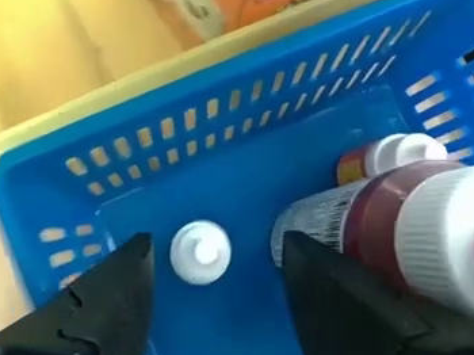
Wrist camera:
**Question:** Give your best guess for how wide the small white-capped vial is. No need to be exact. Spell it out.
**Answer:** two centimetres

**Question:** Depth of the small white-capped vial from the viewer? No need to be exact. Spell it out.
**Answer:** twelve centimetres

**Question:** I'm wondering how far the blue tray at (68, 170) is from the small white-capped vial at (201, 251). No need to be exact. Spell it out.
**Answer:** four centimetres

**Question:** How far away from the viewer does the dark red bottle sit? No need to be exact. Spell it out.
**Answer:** seven centimetres

